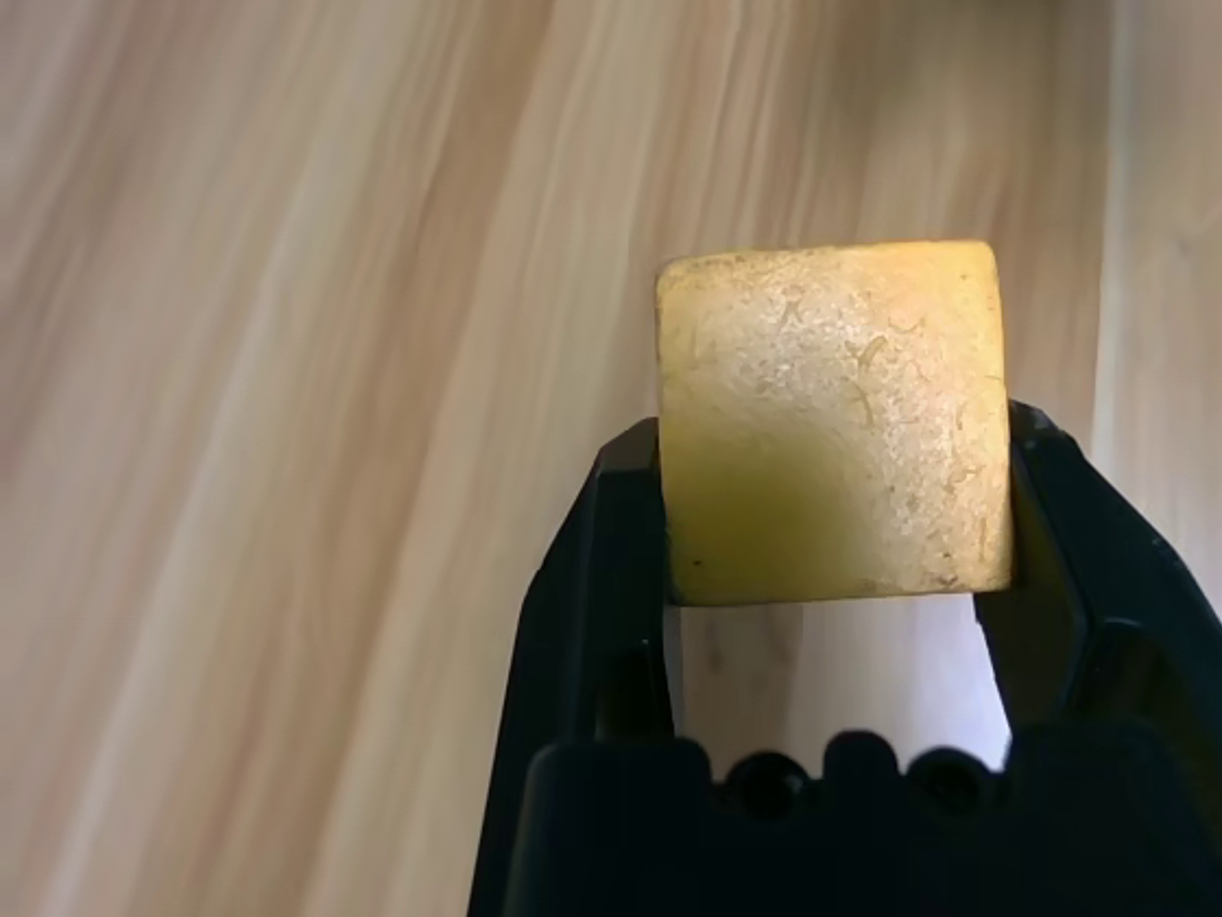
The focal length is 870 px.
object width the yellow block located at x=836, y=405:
1.6 in.
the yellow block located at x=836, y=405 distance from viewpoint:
4.0 in.
